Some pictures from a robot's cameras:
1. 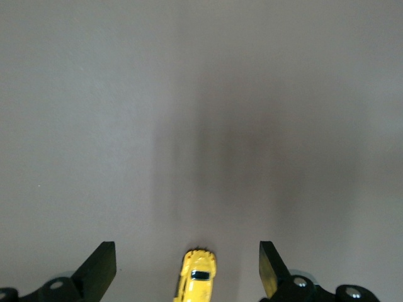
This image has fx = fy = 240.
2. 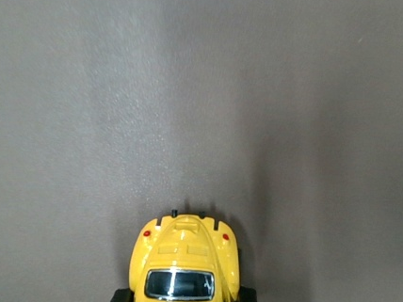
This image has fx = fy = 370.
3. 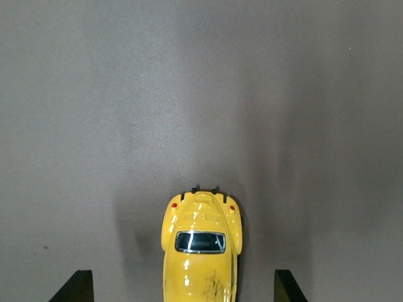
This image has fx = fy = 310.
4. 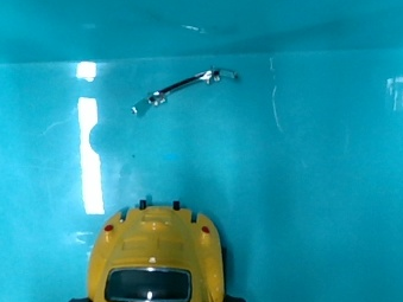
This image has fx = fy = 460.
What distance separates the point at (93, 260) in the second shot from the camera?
0.167 m
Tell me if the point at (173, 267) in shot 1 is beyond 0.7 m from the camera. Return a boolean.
false
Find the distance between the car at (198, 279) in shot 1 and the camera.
0.304 m
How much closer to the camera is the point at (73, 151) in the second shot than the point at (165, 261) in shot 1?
0.161 m
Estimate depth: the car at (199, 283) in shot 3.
0.150 m
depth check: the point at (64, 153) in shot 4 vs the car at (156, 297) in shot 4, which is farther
the point at (64, 153) in shot 4
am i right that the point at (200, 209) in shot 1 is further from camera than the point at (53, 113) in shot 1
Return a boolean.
true
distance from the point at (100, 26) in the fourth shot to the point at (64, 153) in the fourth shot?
0.060 m
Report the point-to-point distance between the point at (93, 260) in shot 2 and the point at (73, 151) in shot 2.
0.051 m
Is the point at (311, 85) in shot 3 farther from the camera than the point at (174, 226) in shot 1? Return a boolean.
false
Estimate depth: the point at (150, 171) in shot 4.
0.179 m
